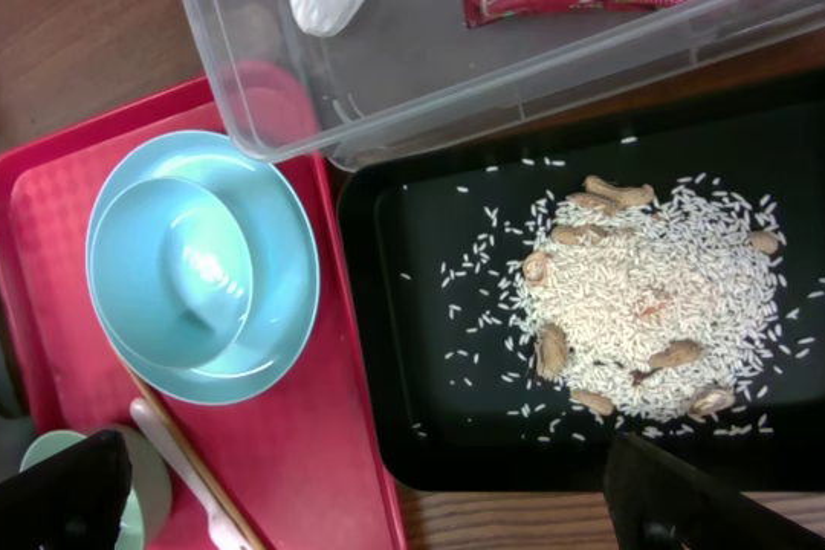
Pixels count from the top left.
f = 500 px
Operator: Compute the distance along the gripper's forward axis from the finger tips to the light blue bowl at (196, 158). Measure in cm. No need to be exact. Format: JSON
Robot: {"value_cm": 26}
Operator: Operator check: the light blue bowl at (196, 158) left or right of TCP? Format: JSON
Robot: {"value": "left"}
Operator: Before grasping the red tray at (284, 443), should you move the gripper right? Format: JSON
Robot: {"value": false}
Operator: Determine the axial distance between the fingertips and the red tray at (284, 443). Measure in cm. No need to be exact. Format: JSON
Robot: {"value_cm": 20}
